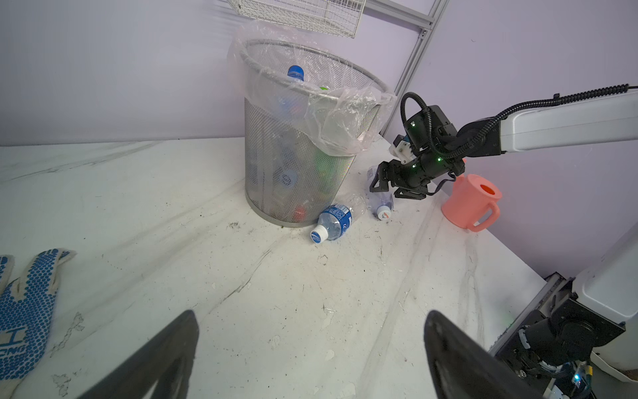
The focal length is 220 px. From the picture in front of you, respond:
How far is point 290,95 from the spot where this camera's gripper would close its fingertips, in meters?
0.270

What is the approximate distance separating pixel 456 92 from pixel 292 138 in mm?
711

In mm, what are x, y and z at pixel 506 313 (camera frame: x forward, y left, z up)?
(484, -416, -236)

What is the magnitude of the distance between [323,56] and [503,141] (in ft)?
1.215

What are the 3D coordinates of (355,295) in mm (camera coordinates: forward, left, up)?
(422, -79, -174)

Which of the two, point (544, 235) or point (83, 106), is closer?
point (83, 106)

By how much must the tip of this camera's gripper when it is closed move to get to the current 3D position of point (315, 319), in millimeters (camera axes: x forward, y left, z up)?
(279, -5, -141)

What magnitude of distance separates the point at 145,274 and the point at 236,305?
0.151 metres

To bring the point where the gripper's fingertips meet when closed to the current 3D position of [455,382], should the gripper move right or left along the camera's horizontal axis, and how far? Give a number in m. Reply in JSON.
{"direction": "right", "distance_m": 0.051}

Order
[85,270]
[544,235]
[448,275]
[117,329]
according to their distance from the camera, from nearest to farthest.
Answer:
1. [117,329]
2. [85,270]
3. [448,275]
4. [544,235]

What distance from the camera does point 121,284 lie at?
33.7 cm

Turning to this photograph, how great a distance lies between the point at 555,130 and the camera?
0.316 m

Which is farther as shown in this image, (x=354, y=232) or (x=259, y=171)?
(x=354, y=232)

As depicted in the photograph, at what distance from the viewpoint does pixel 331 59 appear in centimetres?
48.9

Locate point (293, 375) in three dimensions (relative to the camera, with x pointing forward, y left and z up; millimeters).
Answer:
(314, 27, -235)

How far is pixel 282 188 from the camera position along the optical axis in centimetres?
42.4

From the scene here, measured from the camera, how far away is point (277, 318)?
359 mm

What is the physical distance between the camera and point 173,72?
0.537m

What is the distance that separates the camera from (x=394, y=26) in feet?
2.436

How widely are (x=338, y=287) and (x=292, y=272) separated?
9.1 centimetres

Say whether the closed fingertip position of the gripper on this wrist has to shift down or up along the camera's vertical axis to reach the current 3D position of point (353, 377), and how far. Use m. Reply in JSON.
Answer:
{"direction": "down", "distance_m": 0.198}

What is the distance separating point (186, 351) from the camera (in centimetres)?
8.5

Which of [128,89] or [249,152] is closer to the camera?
[249,152]

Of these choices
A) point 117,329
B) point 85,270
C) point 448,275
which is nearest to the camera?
point 117,329

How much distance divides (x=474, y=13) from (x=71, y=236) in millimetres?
1115

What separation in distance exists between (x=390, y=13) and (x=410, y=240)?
0.640 metres

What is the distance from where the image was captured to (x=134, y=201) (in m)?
0.441
